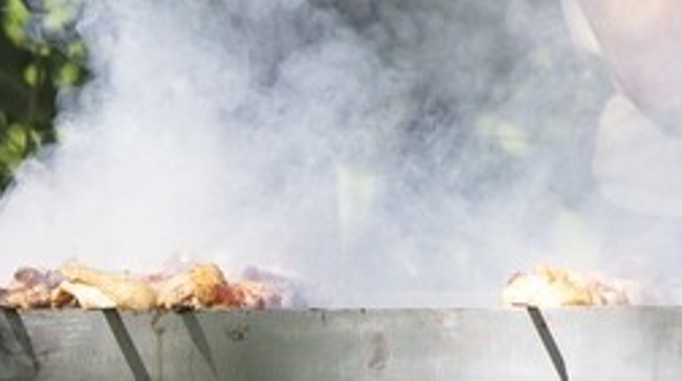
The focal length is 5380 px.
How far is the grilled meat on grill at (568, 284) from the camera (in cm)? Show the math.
Opposite edges: (501, 289), (635, 289)
True size ≈ 13.8 cm
Size in the image = 635 - 501 = 134 px
Distance from the camera = focal length · true size / size in the image = 5380 · 13.8 / 134 = 554.1 cm
